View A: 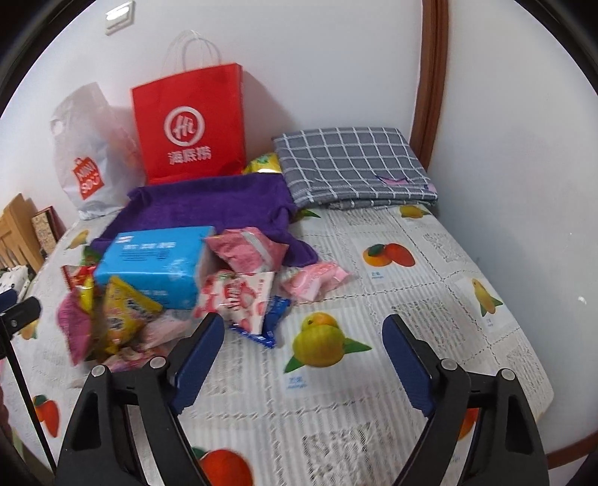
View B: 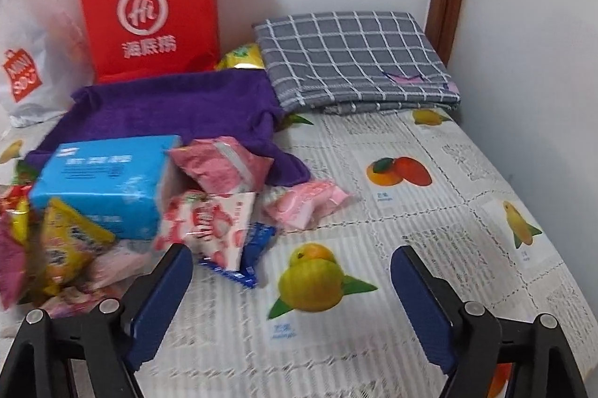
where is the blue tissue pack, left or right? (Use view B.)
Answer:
left
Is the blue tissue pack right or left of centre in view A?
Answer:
left
